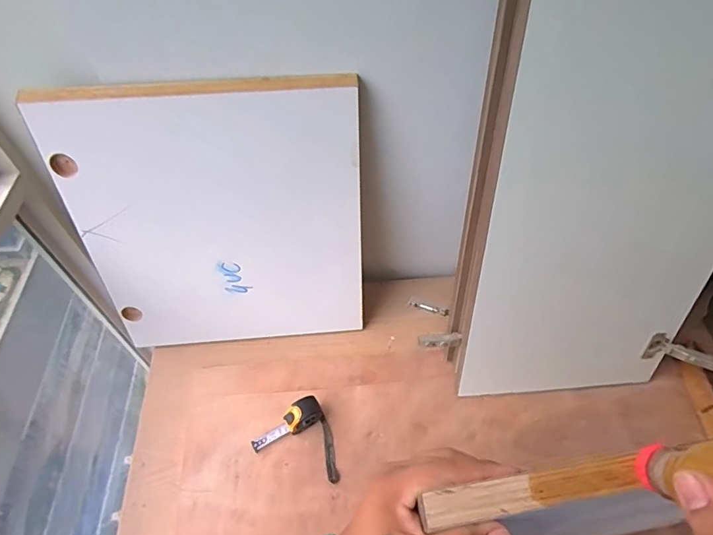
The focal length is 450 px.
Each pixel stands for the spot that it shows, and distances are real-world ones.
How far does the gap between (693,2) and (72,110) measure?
70.1 centimetres

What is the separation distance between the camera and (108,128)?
0.593m

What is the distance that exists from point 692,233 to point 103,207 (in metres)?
0.829

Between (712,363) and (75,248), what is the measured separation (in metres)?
1.021

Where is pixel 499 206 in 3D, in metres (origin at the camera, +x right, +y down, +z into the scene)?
(0.175, -0.074, 0.554)

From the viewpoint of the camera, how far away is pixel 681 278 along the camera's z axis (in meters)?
0.655

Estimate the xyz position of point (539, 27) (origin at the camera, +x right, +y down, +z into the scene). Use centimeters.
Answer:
(17.6, -23.2, 44.0)

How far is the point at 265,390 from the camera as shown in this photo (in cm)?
79.7

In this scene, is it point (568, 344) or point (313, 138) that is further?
point (568, 344)

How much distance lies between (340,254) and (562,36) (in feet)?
1.422

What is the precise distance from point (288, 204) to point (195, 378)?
0.368m

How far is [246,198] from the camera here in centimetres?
69.0

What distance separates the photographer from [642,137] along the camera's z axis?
1.736 ft

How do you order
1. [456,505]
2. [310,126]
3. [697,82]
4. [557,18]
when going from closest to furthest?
[456,505] < [557,18] < [697,82] < [310,126]

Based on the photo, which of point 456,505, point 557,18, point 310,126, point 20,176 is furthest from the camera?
point 20,176

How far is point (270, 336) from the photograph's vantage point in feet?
2.817

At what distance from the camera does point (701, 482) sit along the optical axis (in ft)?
0.715

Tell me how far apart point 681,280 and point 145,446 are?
879mm

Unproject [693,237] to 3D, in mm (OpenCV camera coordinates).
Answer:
(455, -40, 612)

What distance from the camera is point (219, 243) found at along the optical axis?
0.731 metres

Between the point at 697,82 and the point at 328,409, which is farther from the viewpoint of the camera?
the point at 328,409

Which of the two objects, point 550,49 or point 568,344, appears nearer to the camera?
point 550,49

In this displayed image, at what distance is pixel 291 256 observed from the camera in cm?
74.3
